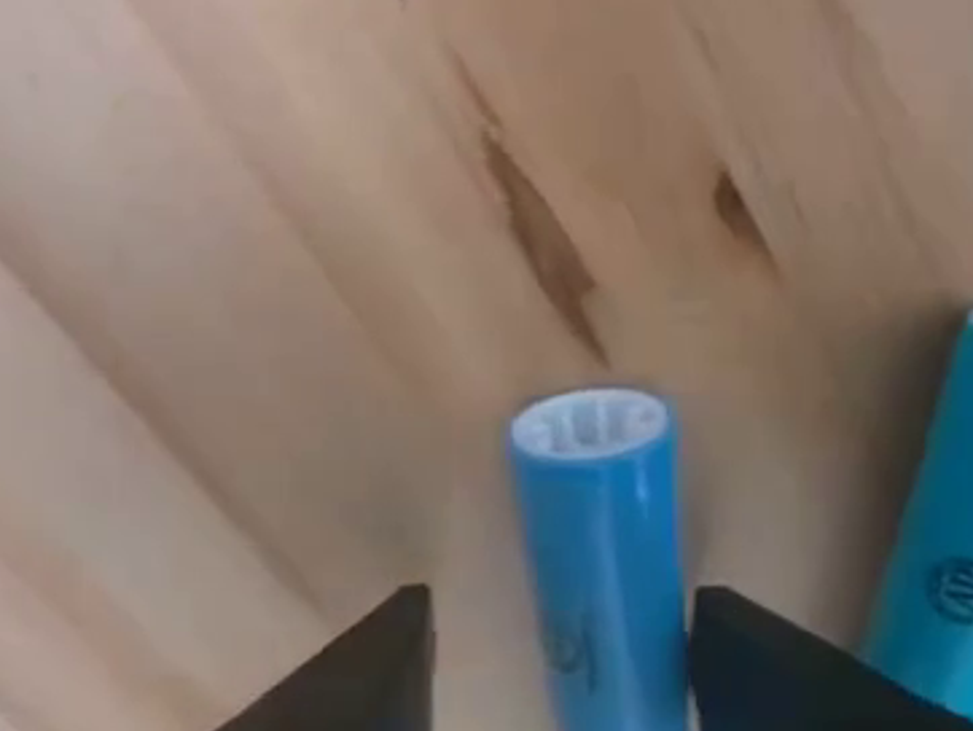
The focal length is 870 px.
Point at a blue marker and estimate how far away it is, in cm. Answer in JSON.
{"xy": [592, 439], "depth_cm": 9.1}
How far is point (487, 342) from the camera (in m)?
0.10
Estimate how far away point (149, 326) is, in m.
0.10
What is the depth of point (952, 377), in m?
0.09
